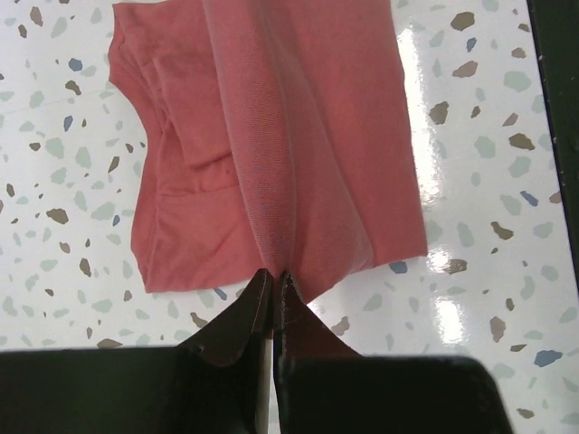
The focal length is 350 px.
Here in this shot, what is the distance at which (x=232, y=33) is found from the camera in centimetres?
15.7

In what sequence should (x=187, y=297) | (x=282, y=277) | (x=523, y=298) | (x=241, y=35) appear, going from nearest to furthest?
(x=282, y=277), (x=241, y=35), (x=523, y=298), (x=187, y=297)

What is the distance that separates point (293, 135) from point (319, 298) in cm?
18.4

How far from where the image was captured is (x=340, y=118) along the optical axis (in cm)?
28.2

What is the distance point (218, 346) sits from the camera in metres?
0.073

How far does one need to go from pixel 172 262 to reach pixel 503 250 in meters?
0.286

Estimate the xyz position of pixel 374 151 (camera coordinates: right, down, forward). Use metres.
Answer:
(0.063, -0.055, 0.284)

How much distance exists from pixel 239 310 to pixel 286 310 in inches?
0.52

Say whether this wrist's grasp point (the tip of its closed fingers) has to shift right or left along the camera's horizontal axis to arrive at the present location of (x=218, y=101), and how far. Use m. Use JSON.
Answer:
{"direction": "left", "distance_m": 0.057}

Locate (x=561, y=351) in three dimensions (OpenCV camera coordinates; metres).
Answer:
(0.215, 0.106, 0.282)

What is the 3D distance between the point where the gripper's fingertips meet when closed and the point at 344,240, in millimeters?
47

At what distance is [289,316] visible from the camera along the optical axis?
0.094m

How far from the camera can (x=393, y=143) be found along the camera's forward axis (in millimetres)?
287

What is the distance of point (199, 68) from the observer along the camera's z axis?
0.302 m

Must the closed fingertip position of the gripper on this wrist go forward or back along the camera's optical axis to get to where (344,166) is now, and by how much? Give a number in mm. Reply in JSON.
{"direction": "forward", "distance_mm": 132}

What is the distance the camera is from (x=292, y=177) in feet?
0.511

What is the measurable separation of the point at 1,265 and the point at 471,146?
1.518 feet

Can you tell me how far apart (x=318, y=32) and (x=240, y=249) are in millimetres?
192

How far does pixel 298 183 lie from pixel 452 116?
0.197 m

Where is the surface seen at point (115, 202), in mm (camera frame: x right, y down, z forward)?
(-173, -16, 336)

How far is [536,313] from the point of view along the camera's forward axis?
284 millimetres

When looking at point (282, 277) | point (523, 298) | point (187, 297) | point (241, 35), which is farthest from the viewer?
point (187, 297)

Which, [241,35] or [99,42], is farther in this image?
[99,42]

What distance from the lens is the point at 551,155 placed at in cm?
28.1

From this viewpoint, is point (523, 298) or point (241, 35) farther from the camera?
point (523, 298)

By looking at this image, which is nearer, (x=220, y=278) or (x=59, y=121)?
(x=220, y=278)

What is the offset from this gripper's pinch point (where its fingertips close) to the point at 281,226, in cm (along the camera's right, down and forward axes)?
(0.2, -2.2, 0.1)
